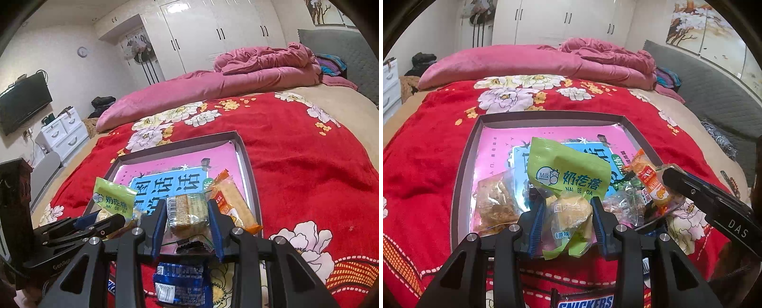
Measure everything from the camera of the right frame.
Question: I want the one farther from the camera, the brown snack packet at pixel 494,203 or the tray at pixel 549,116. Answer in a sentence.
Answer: Ranking the brown snack packet at pixel 494,203 and the tray at pixel 549,116 by depth, the farther comes out as the tray.

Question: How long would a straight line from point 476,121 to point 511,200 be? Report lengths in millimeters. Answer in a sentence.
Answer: As the crow flies, point 476,121 to point 511,200 is 160 mm.

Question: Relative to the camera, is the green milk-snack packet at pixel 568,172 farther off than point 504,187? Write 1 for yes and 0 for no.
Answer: 0

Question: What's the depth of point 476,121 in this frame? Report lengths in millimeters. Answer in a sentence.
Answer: The camera is separated from point 476,121 by 203 mm.

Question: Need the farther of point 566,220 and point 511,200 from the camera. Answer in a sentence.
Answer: In this photo, of point 566,220 and point 511,200, the more distant one is point 511,200.

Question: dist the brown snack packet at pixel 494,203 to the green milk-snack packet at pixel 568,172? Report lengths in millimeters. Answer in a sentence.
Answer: The Euclidean distance from the brown snack packet at pixel 494,203 to the green milk-snack packet at pixel 568,172 measures 79 mm.

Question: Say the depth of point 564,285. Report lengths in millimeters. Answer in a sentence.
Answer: Point 564,285 lies at roughly 107 mm from the camera.

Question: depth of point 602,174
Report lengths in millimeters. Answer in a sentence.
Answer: Relative to the camera, point 602,174 sits at a depth of 128 mm.

